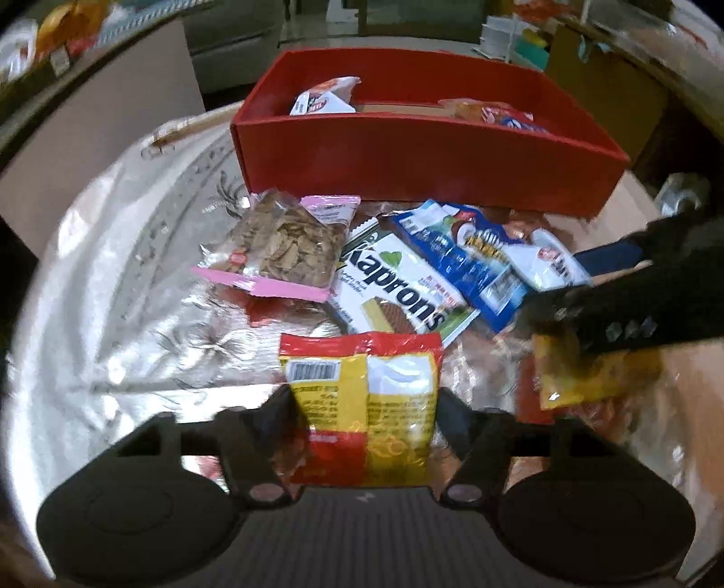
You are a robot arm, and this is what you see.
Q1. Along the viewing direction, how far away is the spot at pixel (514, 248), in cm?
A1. ~19.4 cm

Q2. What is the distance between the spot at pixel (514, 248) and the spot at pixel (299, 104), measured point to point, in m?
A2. ~0.220 m

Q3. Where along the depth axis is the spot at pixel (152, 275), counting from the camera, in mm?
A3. ~198 mm

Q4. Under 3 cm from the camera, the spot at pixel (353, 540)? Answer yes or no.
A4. No

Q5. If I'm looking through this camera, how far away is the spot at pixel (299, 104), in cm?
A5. ~25.6 cm

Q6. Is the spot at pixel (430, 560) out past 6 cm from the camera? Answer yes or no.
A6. No

